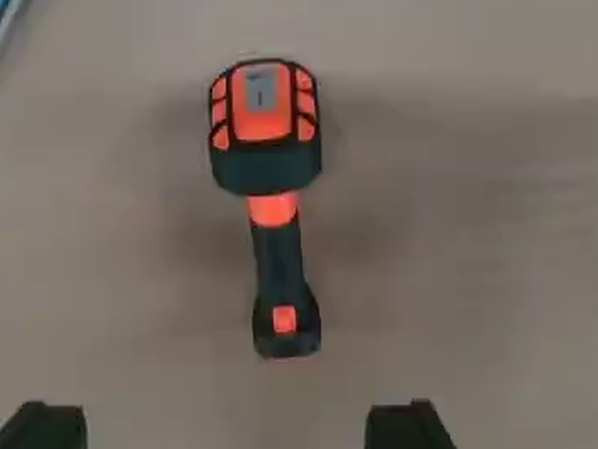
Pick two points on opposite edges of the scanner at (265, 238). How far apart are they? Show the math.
Real size ≈ 20.1 cm
Edge pixels: (265, 58), (265, 358)
Apparent size = 358 - 58 = 300 px
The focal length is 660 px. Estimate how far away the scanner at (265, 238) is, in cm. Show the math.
Distance = focal length * real size / apparent size = 660 * 20.1 / 300 = 44.2 cm
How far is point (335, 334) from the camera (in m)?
0.52
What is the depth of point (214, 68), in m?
0.46
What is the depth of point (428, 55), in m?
0.45
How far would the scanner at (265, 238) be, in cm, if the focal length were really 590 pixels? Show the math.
Distance = focal length * real size / apparent size = 590 * 20.1 / 300 = 39.5 cm
